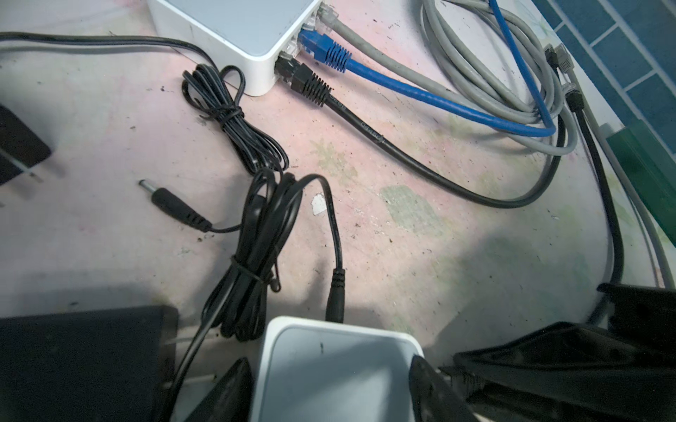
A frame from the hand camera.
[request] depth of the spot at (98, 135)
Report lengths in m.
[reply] 0.109
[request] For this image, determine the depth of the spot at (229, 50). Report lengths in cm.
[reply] 12.3
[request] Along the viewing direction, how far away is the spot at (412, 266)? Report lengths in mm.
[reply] 146
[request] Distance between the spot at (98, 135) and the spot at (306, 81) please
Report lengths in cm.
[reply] 10.7
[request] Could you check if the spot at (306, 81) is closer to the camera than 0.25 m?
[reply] yes
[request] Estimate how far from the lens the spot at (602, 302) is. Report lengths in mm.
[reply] 198
